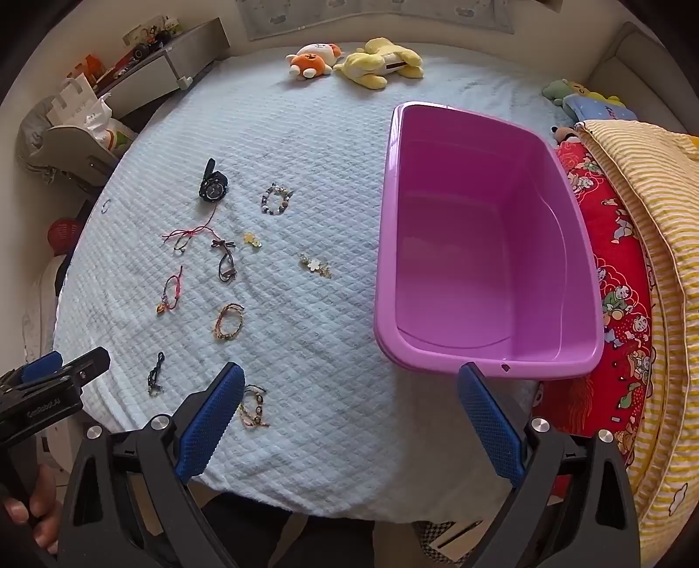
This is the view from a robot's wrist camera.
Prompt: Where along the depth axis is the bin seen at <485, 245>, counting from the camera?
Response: about 42.5 cm

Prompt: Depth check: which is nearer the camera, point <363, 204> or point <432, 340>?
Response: point <432, 340>

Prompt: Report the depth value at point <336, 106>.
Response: about 56.3 cm

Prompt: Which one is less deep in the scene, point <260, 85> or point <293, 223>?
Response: point <293, 223>

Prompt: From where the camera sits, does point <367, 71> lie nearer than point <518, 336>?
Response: no

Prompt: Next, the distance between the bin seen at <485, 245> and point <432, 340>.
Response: about 19.9 cm

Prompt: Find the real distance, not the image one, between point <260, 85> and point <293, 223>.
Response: about 63.4 cm

